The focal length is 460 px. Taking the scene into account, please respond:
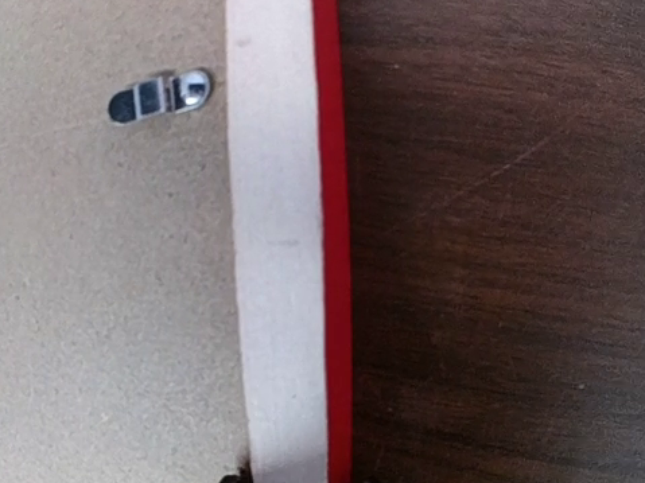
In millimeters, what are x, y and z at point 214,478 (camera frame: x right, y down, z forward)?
(-25, 57, 98)

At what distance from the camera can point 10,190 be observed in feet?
0.356

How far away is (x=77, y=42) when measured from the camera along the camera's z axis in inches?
3.87

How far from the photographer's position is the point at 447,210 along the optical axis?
0.083 meters

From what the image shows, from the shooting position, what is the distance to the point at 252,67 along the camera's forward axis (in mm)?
79

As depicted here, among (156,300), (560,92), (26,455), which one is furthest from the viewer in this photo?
(26,455)

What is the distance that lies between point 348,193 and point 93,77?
2.73 inches

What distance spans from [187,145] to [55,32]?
5.7cm

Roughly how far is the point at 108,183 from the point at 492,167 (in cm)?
8.4

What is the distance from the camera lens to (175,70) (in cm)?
9.2

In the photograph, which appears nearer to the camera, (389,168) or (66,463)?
(389,168)

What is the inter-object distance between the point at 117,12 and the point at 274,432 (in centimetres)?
10.2

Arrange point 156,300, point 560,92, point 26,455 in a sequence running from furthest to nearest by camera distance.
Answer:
point 26,455 → point 156,300 → point 560,92

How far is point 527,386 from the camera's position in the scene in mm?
81

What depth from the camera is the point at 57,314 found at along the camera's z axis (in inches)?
4.20

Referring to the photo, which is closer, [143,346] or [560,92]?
[560,92]

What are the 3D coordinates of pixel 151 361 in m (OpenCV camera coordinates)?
(-0.040, 0.028, 0.099)

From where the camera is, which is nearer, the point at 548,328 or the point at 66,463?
the point at 548,328

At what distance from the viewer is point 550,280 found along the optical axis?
0.259 ft

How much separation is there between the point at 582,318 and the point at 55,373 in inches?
5.15

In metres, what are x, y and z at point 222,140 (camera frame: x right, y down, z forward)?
(-0.020, -0.021, 0.091)

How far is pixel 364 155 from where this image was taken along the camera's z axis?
86 mm
